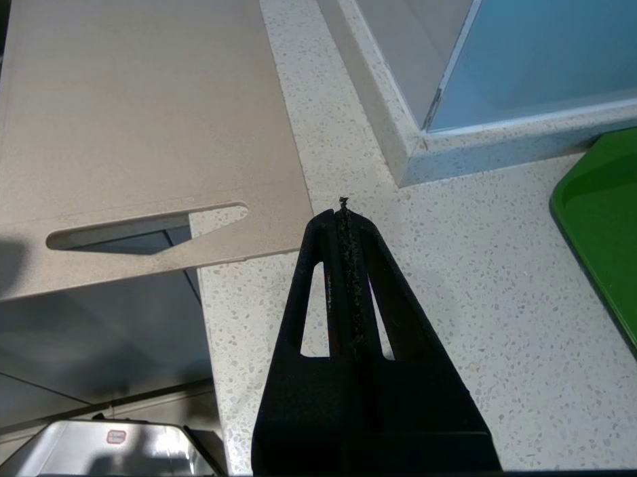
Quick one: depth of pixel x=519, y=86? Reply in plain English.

About 12.8 inches.

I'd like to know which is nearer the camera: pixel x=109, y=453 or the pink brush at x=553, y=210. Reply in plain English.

I can't find the pink brush in this picture.

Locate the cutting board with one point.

x=134, y=116

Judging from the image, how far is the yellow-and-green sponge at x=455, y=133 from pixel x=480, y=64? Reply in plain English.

This image doesn't seem to have a yellow-and-green sponge in it.

